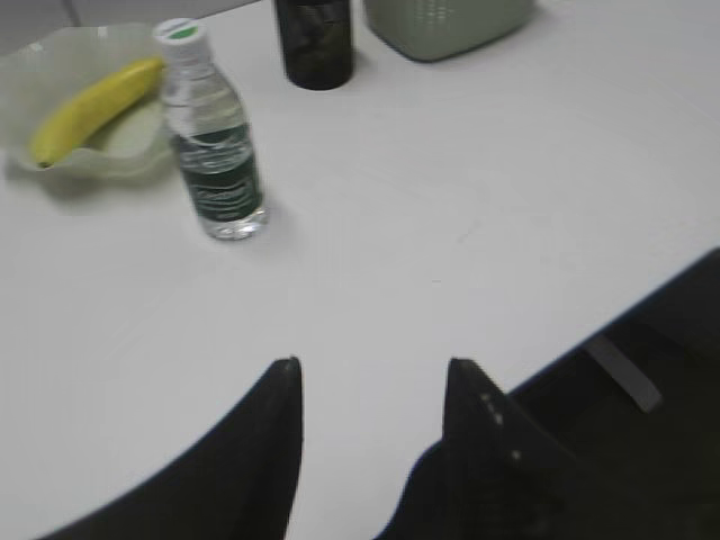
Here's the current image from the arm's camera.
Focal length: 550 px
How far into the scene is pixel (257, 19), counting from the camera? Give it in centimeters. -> 68.0 centimeters or so.
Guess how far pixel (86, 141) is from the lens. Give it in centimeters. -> About 52.7 centimeters.
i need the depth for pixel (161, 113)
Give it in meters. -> The camera is 0.556 meters from pixel (161, 113).
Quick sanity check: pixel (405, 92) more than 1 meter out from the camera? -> no
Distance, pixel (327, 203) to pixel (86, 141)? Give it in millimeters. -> Just about 243 millimeters.
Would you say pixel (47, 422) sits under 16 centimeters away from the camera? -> no
